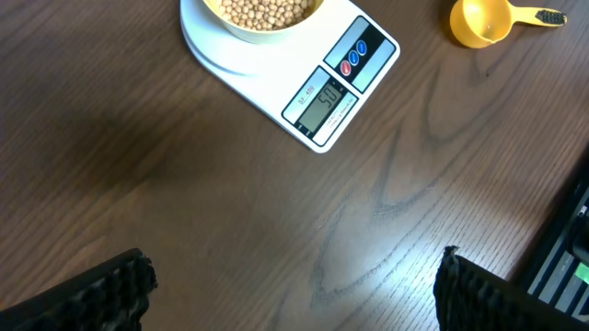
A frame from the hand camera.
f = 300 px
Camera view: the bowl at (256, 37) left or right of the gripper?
Pretty sure it's left.
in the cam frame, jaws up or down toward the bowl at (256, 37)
Nudge it up.
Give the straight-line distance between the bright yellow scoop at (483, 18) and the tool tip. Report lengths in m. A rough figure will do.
0.38 m from the fingertips.
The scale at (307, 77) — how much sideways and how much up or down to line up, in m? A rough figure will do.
That's 0.01 m right and 0.02 m up.
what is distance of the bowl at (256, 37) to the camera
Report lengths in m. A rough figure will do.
Close to 0.26 m.
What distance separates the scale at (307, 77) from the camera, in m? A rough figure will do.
The scale at (307, 77) sits about 0.31 m away.
